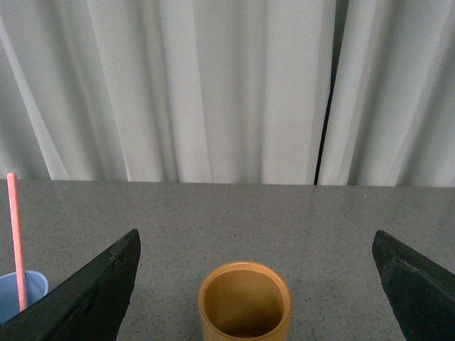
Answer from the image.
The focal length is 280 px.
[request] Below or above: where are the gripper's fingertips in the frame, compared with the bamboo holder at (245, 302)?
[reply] above
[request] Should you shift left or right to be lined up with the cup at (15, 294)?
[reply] left
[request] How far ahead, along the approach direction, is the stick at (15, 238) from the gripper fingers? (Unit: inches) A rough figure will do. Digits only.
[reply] 6
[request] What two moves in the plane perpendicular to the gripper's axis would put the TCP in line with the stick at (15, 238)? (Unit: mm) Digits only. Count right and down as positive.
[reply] [-229, 134]
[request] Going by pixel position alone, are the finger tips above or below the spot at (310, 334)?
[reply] above
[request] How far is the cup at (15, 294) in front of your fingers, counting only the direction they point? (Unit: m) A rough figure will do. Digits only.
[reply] 0.12
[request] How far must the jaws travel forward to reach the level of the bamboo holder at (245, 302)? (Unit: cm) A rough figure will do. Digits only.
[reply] 12
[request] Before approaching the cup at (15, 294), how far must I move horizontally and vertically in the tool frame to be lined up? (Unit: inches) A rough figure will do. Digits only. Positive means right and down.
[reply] [-10, 8]
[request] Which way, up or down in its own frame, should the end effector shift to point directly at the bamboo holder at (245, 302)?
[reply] down
